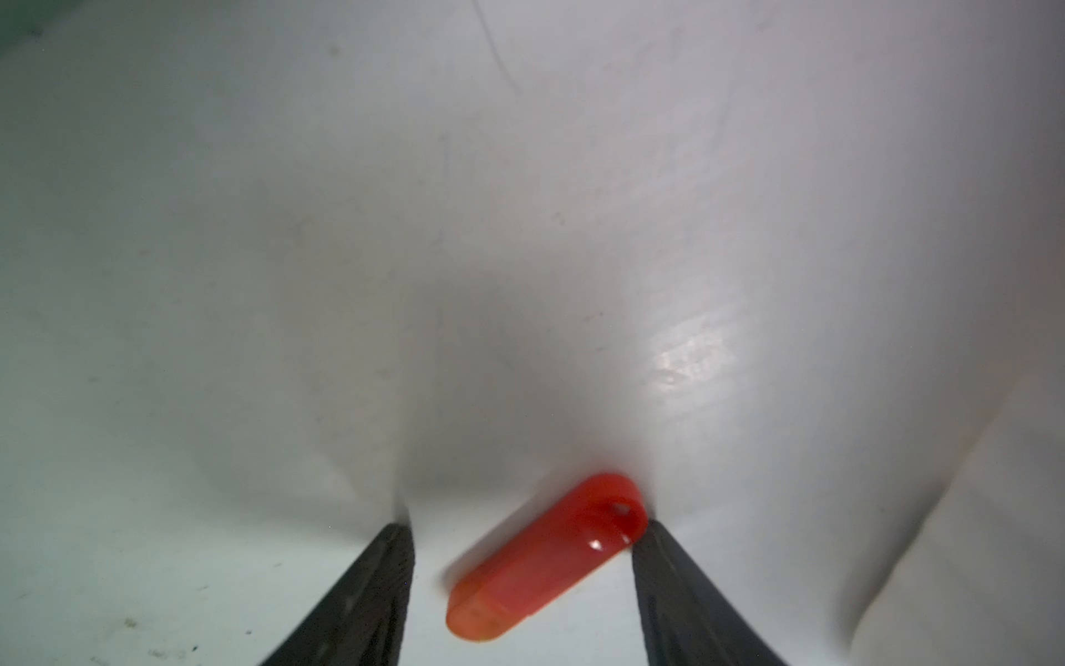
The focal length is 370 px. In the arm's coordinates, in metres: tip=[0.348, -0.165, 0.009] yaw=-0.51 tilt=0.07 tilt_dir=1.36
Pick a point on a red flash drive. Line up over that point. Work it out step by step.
Red flash drive: at (548, 562)
Spot straight below the gripper: (529, 540)
Error right in the image ≈ 0.004 m
Error up in the image ≈ 0.000 m
Image right, in the arm's axes = (cos(yaw), sin(yaw)) = (cos(-0.51), sin(-0.51)) = (0.873, -0.488)
Image up, in the arm's axes = (-sin(yaw), cos(yaw)) = (0.488, 0.873)
Move = error right · image right + error up · image up = 0.004 · (0.873, -0.488) + 0.000 · (0.488, 0.873) = (0.003, -0.002) m
Goal = tip + move = (0.348, -0.165) + (0.003, -0.002) = (0.351, -0.167) m
Length of the move = √(0.003² + (-0.002)²) = 0.004 m
Lined up before moving (within 0.02 m)? 0.004 < 0.02, so yes
